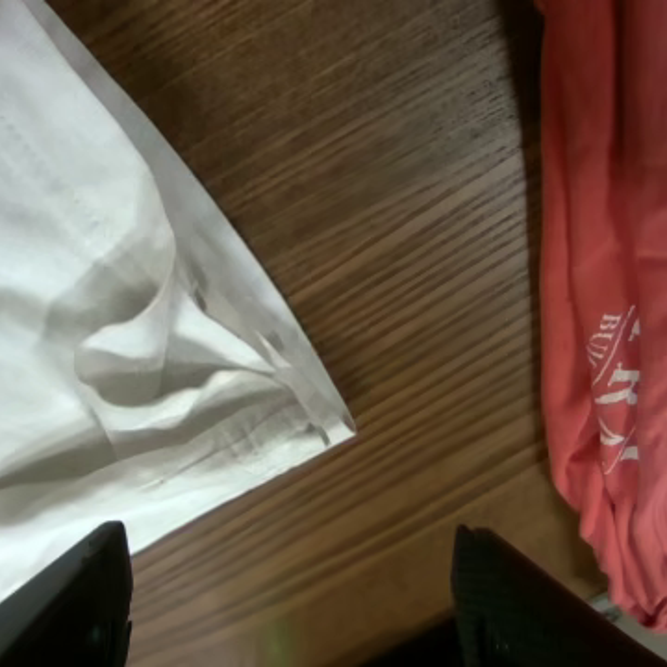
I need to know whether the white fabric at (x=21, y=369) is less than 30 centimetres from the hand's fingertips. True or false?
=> true
